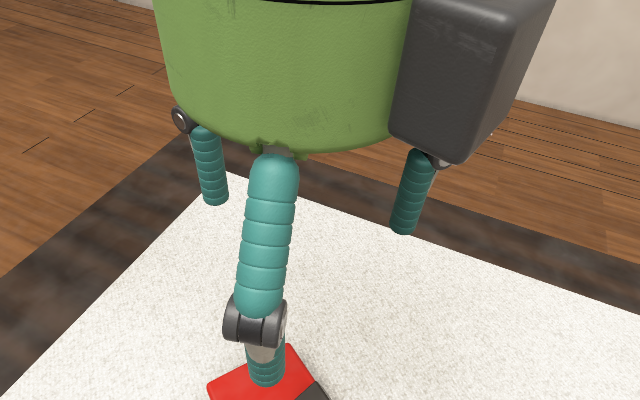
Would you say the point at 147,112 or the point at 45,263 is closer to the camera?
the point at 45,263

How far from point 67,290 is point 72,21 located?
306.8 centimetres

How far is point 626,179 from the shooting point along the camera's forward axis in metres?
1.941

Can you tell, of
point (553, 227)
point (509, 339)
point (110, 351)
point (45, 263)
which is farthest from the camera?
point (553, 227)

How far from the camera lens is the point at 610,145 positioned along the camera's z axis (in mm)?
2139

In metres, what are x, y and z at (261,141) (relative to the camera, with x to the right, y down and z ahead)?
(-0.015, -0.015, 0.106)

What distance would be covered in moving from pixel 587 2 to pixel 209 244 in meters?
2.284

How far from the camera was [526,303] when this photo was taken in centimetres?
51.5

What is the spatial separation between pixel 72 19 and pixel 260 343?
3513mm

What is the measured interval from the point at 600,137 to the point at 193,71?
8.501ft

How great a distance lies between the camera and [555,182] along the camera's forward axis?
1895 millimetres

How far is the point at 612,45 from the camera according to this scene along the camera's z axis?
2.076 meters

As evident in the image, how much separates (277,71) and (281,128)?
15 millimetres

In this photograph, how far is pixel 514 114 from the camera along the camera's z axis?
2308 mm

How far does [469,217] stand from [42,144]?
1.963m

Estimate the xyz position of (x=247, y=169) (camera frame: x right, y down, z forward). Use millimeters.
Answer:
(-119, -50, 680)

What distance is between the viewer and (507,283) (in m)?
0.535

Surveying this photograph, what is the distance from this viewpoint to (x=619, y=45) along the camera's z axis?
6.773ft

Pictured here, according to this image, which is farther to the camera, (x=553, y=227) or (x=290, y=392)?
(x=553, y=227)

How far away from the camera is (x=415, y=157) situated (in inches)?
7.21

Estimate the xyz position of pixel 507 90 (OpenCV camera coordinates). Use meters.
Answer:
(0.044, -0.026, 0.097)

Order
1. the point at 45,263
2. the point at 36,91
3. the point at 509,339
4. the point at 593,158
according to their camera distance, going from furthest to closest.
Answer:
the point at 36,91 > the point at 593,158 > the point at 45,263 > the point at 509,339
